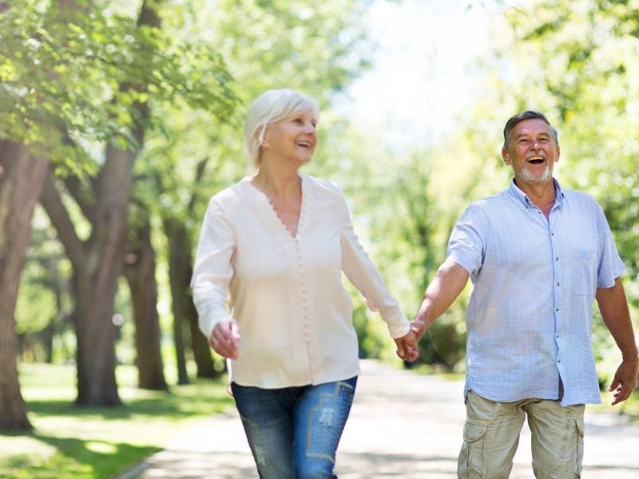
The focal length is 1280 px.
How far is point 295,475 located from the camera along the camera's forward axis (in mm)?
4741

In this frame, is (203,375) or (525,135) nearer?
(525,135)

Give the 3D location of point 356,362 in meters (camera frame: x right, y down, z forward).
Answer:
(0.14, 0.47, 4.92)

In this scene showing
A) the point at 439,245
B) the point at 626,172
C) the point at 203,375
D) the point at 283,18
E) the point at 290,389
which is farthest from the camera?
the point at 439,245

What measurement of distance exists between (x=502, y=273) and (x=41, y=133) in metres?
5.60

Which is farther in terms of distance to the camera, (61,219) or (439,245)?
(439,245)

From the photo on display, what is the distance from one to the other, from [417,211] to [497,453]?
4888 cm

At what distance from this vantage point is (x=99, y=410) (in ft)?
69.4

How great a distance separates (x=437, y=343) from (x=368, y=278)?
4705cm

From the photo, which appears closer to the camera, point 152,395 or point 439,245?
point 152,395

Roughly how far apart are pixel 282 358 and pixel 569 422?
53.5 inches

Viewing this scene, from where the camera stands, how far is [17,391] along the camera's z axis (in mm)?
15843

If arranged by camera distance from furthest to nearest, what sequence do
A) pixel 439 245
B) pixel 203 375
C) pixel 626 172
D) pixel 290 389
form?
pixel 439 245 → pixel 203 375 → pixel 626 172 → pixel 290 389

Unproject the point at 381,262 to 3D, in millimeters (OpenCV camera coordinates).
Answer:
(2748, 1011, 56791)

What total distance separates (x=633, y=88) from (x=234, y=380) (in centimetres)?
1219

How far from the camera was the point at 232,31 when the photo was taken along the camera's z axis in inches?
956

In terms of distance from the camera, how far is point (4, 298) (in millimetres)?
15584

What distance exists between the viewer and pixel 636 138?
1679cm

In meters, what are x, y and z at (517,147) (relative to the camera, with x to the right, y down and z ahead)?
(0.86, -0.40, 5.55)

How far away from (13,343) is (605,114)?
10.5m

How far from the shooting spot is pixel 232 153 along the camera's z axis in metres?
29.2

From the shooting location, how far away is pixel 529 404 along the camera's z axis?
17.8 feet

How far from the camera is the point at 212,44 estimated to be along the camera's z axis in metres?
25.1
